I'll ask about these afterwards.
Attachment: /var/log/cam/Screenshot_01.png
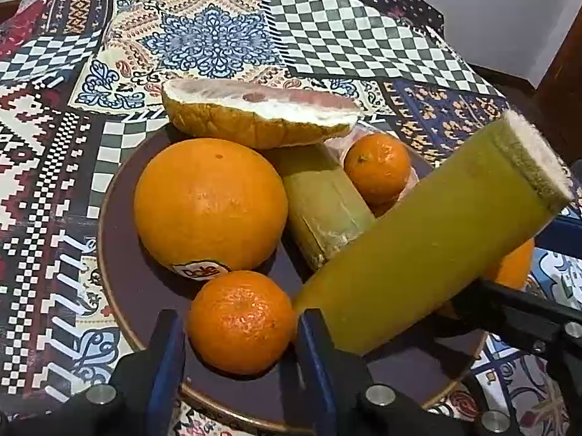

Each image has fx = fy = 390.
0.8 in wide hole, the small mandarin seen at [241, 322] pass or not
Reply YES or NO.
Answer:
NO
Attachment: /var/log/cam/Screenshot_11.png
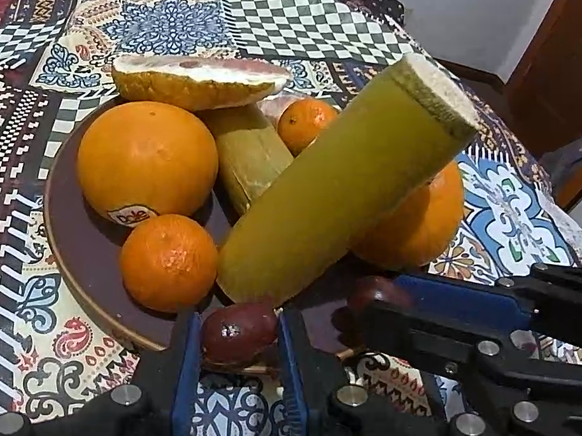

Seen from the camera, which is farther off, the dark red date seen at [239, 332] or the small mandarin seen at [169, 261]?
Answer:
As for the dark red date seen at [239, 332] and the small mandarin seen at [169, 261], the farther away is the small mandarin.
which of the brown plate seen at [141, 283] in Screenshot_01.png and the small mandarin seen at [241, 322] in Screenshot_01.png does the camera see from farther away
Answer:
Between the brown plate seen at [141, 283] in Screenshot_01.png and the small mandarin seen at [241, 322] in Screenshot_01.png, the one lying at greater depth is the brown plate.
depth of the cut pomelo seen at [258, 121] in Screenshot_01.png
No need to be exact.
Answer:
Along the camera's viewing axis, the cut pomelo seen at [258, 121] in Screenshot_01.png is 6 in out.
